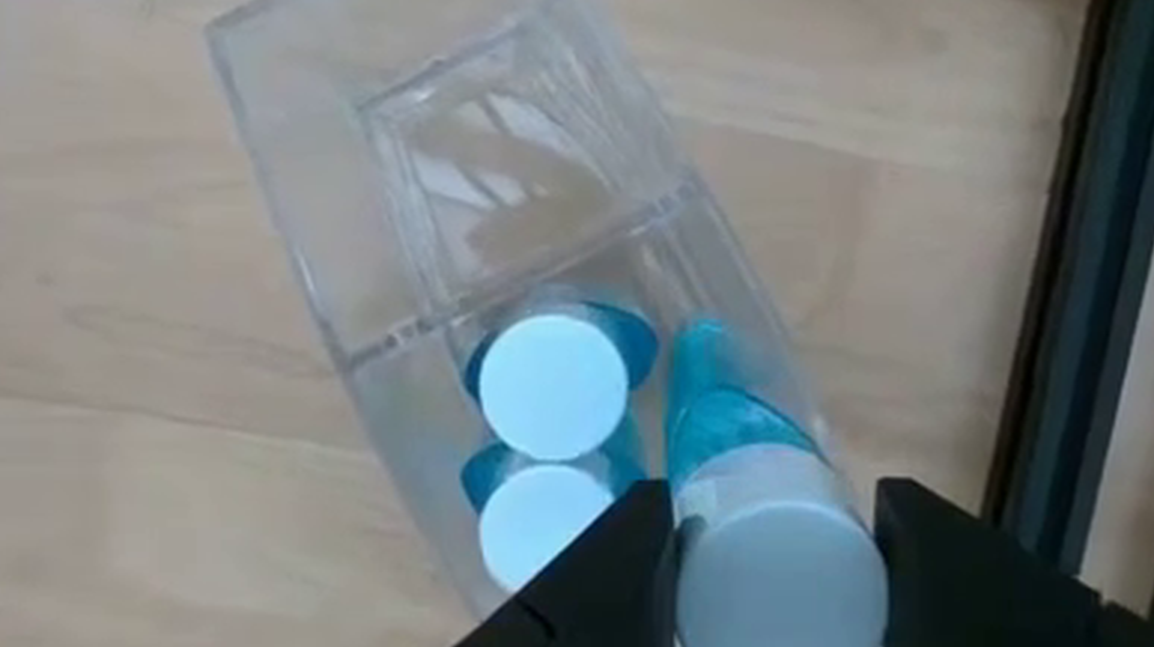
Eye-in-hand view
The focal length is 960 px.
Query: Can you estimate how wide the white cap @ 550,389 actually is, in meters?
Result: 0.023
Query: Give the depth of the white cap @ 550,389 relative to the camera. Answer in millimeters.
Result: 148
